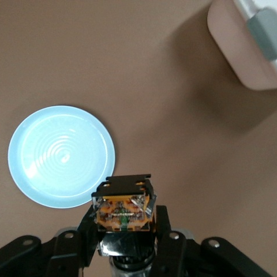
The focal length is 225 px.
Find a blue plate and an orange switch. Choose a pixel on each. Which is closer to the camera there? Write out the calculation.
Blue plate: at (61, 156), depth ≈ 40.9 cm
Orange switch: at (124, 208), depth ≈ 12.1 cm
Compare the depths: 12.1 < 40.9
Closer to the camera: orange switch
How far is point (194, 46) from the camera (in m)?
0.435
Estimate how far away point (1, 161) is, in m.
0.401
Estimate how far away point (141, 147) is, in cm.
43.6
